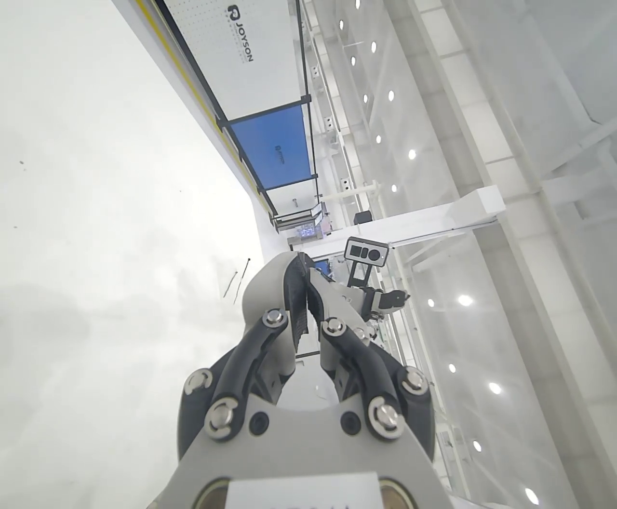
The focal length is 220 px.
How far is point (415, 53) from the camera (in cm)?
304.0
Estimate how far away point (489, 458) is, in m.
3.062
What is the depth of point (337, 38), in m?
4.522
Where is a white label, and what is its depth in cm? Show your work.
Pixel: (339, 490)
Opposite edges: (228, 490), (379, 490)
Size in pixels = 379 - 228 = 151 px
True size ≈ 3.2 cm
Distance = focal length · true size / size in pixels = 220 · 3.2 / 151 = 4.7 cm
